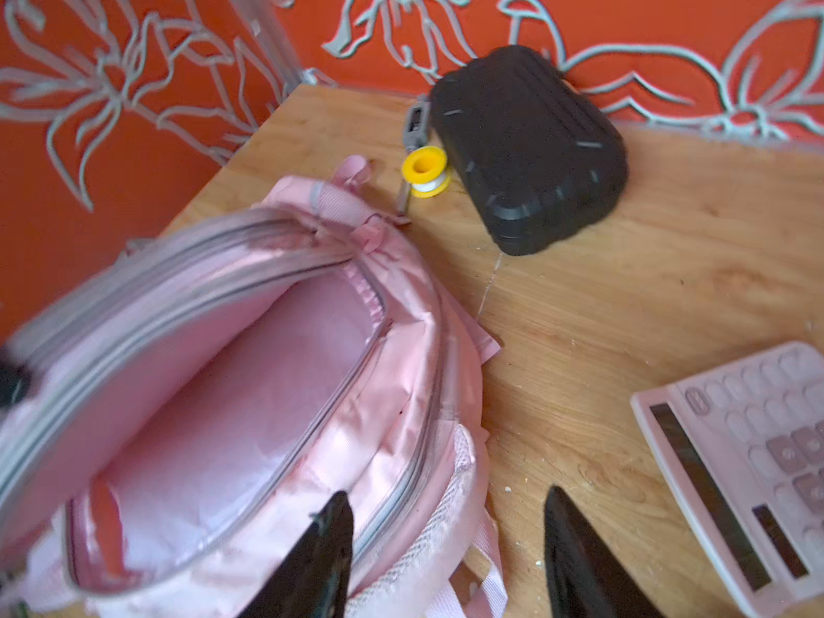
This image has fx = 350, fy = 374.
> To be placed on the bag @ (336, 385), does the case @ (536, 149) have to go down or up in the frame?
down
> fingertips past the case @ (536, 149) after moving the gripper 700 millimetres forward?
yes
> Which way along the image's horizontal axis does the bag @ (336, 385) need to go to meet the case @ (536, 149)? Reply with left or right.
right
